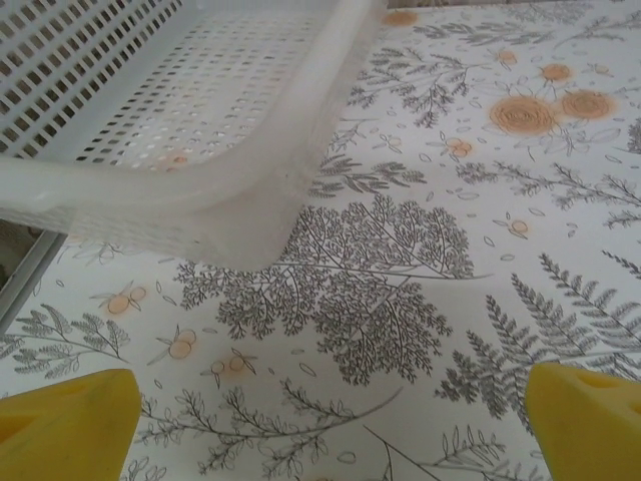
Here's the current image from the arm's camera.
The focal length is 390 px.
Ranking the point at (256, 414) and the point at (47, 296) by depth, the farther comes out as the point at (47, 296).
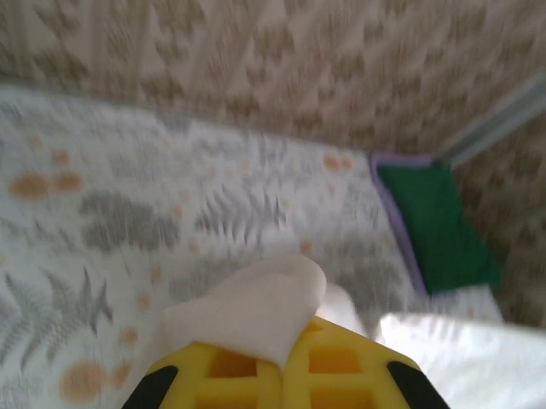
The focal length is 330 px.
Ranking the point at (135, 281) and the point at (391, 168) by depth, the farther comes out as the point at (391, 168).
